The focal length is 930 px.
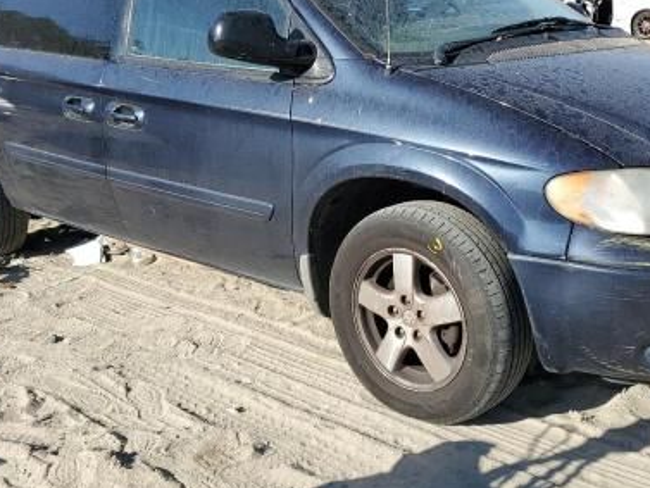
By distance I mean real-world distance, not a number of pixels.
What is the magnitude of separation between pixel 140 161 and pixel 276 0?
0.95 metres

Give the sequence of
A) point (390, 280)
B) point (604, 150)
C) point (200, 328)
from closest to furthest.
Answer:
point (604, 150), point (390, 280), point (200, 328)

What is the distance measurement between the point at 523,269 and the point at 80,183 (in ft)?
7.62

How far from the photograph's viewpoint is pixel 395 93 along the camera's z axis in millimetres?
3111

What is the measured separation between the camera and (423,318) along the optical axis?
3151mm

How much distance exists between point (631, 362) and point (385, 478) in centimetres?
85

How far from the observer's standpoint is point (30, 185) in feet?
15.5

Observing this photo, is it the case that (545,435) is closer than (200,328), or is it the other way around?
(545,435)

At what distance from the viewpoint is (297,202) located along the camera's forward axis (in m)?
3.41

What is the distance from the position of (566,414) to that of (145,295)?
2253 millimetres

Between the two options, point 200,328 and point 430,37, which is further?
point 200,328

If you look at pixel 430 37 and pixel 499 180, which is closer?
pixel 499 180

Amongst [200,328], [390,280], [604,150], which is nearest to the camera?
[604,150]

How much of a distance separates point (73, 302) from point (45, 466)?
1.59 meters

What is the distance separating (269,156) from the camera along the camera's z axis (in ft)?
11.4

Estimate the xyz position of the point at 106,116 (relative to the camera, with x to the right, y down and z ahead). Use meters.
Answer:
(-0.95, -0.56, 4.04)

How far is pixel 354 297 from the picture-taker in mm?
3321

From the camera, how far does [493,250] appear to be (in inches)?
115

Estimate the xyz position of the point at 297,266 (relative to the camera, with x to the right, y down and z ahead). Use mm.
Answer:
(-104, 84, 3555)

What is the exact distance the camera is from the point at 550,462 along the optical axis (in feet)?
9.91

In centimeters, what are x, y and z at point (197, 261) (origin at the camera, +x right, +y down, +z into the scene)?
(-55, 7, 404)

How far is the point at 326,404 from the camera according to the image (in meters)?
3.49

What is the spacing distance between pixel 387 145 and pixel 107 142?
1516mm
